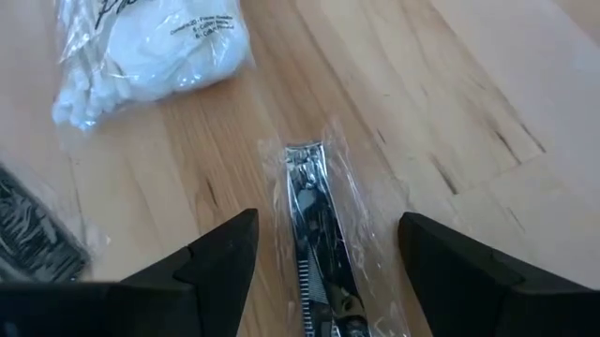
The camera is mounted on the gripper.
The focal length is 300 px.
- What's the depth of the wrapped nail clipper @ (314, 225) in this frame in metres? A rough figure will do. Use a full sentence.
- Measured from the camera, the wrapped nail clipper @ (314, 225) is 0.09 metres away.
- Find the depth of the white packet @ (150, 51). Measure in metres. A rough figure will do. Use a full sentence.
- The white packet @ (150, 51) has a depth from the camera of 0.11 metres.
- Give me the depth of point (383, 252). Measure in metres. A rough figure will do. Use a full sentence.
- From where the picture was taken, point (383, 252) is about 0.09 metres away.
- Quick one: depth of point (88, 67) in metres? A rough figure will do. Use a full sentence.
- From where the picture was taken, point (88, 67) is about 0.11 metres away.
- How far from the camera would you say point (201, 185) is in metres? A rough figure will do. Use a full sentence.
- Looking through the camera, point (201, 185) is about 0.10 metres away.
